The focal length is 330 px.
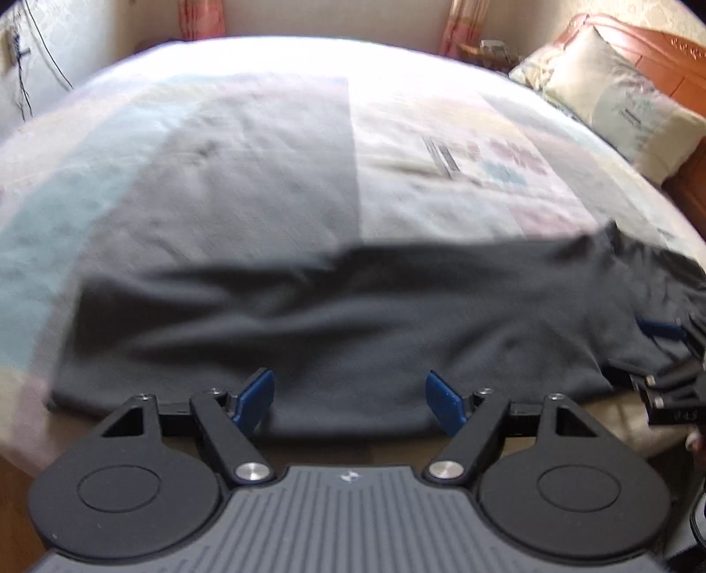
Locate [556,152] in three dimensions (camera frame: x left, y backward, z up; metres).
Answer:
(-0.411, -0.511, 0.288)

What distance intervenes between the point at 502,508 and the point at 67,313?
0.879ft

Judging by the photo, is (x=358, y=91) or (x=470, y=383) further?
(x=358, y=91)

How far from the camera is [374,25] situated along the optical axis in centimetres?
178.0

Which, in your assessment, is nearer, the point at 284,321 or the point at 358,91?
the point at 284,321

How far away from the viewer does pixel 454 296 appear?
216mm

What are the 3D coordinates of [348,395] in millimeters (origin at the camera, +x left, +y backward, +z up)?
(0, -169, -52)

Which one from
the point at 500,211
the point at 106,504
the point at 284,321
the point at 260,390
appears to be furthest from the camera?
the point at 500,211

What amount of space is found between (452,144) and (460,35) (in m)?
2.212

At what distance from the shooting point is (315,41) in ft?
3.227

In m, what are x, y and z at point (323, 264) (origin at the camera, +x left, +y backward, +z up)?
(0.017, -0.214, 0.022)

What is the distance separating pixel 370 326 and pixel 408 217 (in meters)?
0.126

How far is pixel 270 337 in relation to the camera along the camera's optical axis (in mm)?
183

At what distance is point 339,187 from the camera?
0.292 meters

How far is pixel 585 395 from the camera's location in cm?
18.1

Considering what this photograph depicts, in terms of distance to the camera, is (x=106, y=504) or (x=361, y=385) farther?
(x=361, y=385)

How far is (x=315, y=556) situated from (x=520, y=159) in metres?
0.551

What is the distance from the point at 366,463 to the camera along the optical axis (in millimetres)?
153

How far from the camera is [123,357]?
0.525ft

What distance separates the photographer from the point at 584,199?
0.401 meters

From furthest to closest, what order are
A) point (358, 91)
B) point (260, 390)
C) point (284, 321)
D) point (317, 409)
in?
point (358, 91) → point (284, 321) → point (317, 409) → point (260, 390)

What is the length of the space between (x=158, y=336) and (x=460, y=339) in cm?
18.4

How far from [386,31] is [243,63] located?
1.892 m
